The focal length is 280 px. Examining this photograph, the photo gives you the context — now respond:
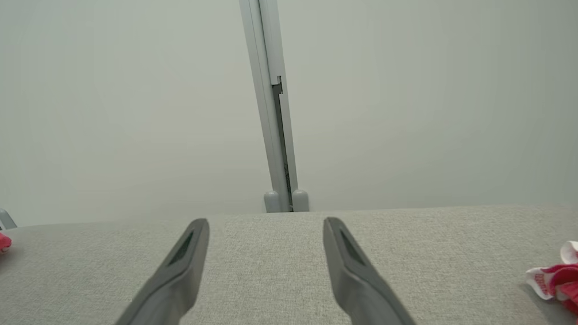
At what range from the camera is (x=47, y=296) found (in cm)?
24.5

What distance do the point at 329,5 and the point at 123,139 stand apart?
55.8 centimetres

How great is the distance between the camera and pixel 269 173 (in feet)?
2.27

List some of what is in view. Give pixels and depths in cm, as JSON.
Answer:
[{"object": "grey post", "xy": [266, 85], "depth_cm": 62.2}, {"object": "pale wall", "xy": [65, 85], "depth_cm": 66.3}]

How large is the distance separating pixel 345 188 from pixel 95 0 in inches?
26.51

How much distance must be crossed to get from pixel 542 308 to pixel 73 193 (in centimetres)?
101.2

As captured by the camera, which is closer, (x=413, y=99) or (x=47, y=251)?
(x=47, y=251)

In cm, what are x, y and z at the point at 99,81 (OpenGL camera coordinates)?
(-44.5, 19.2, -65.1)

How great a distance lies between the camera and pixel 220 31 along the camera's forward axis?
1.931 ft

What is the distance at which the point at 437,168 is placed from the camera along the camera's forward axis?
2.102 ft

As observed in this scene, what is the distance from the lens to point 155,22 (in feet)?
1.95

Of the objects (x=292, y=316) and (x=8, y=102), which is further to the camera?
(x=8, y=102)

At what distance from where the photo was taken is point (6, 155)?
2.493 feet

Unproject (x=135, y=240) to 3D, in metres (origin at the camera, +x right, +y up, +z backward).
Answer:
(-0.198, -0.100, -0.340)

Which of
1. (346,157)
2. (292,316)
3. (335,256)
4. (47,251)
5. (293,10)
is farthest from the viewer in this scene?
(346,157)

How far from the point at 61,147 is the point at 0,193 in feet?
1.21

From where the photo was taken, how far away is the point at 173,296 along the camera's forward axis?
0.221ft

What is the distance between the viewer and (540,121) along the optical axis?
1.916 ft
